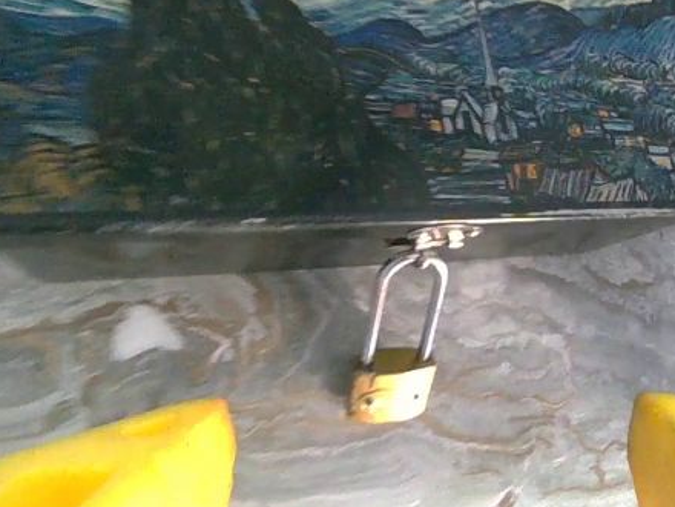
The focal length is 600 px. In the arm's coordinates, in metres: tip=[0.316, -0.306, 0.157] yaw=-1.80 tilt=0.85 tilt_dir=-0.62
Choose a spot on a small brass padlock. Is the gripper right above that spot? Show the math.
Small brass padlock: at (393, 384)
Going straight down, the gripper lands at: (272, 416)
Gap right in the picture ≈ 0.037 m
Gap up in the picture ≈ 0.011 m
Picture right, in the arm's axes = (cos(yaw), sin(yaw)) = (cos(-1.80), sin(-1.80)) = (-0.227, -0.974)
Picture up, in the arm's axes = (-sin(yaw), cos(yaw)) = (0.974, -0.227)
Move = gap right × picture right + gap up × picture up = 0.037 × (-0.227, -0.974) + 0.011 × (0.974, -0.227) = (0.002, -0.039) m
Goal = tip + move = (0.316, -0.306) + (0.002, -0.039) = (0.318, -0.345) m
Length of the move = √(0.002² + (-0.039)²) = 0.039 m
Lined up (within 0.02 m)? 0.039 ≥ 0.02, so no
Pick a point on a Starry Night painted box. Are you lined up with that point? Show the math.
Starry Night painted box: at (338, 19)
Going straight down, the gripper lands at: (272, 416)
Gap right in the picture ≈ -0.006 m (as if seen from straight overhead; perspective puts the point's pixel right of the landing spot)
Gap up in the picture ≈ 0.104 m
Picture right, in the arm's axes = (cos(yaw), sin(yaw)) = (cos(-1.80), sin(-1.80)) = (-0.227, -0.974)
Picture up, in the arm's axes = (-sin(yaw), cos(yaw)) = (0.974, -0.227)
Move = gap right × picture right + gap up × picture up = -0.006 × (-0.227, -0.974) + 0.104 × (0.974, -0.227) = (0.103, -0.018) m
Goal = tip + move = (0.316, -0.306) + (0.103, -0.018) = (0.419, -0.324) m
Length of the move = √(0.103² + (-0.018)²) = 0.105 m
Lined up (within 0.02 m)? 0.105 ≥ 0.02, so no
